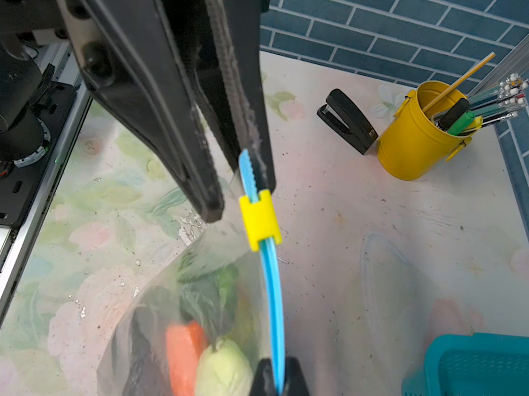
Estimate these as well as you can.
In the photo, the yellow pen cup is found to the right of the gripper.
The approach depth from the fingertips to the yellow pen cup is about 14.8 in.
